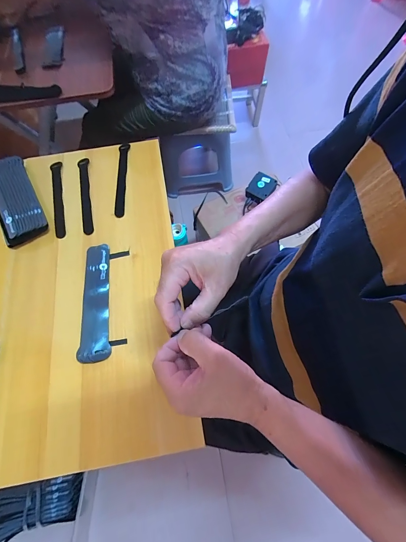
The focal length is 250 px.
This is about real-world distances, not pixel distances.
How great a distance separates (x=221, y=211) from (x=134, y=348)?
0.554 meters

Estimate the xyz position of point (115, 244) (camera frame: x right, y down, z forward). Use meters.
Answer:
(-0.161, -0.049, 0.471)

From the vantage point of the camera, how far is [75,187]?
1.723 feet

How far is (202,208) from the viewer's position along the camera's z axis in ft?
2.711

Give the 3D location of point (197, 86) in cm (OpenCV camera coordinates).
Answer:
(-1.7, -52.3, 72.2)

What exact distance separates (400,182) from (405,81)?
0.086 m

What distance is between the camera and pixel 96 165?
54.9cm

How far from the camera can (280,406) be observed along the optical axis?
251mm

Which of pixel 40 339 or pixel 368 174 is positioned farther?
pixel 40 339

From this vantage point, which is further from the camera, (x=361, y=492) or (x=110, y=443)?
(x=110, y=443)

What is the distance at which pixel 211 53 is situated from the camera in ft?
2.263

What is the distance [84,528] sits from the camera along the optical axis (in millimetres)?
677

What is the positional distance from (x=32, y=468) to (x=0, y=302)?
258mm

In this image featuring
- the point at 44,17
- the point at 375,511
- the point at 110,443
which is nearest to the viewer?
the point at 375,511

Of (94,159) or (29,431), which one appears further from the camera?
(94,159)

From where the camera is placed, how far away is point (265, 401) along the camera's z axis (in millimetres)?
249

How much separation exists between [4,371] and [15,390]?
3.4 cm

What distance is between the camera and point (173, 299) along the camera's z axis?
0.269 m

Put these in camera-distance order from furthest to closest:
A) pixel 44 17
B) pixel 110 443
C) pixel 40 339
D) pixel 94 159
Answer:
pixel 44 17, pixel 94 159, pixel 40 339, pixel 110 443

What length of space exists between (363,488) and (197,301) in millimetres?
232

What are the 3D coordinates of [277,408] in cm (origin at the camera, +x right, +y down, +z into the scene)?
(7.3, 13.5, 25.0)

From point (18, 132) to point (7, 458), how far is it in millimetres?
838

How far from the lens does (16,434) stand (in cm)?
35.4
